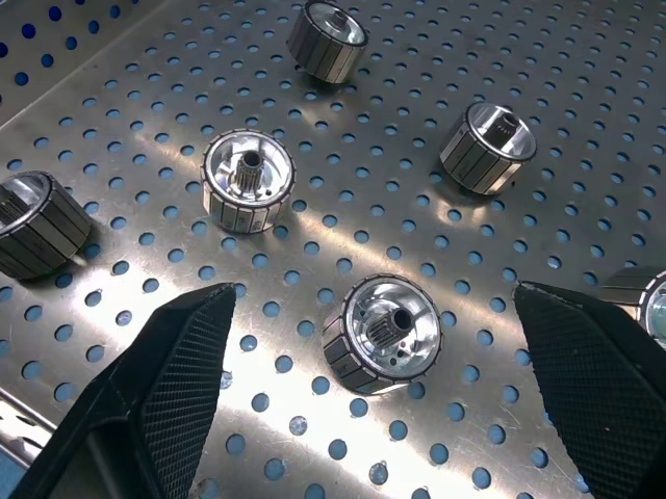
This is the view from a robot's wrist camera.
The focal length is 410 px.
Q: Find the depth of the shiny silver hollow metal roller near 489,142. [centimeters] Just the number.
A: 18.6
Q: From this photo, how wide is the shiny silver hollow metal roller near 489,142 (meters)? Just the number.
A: 0.037
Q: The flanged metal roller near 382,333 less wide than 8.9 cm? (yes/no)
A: Yes
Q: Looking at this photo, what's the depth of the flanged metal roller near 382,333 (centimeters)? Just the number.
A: 14.1
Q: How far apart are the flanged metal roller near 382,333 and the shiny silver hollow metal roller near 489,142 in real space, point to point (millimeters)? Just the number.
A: 104
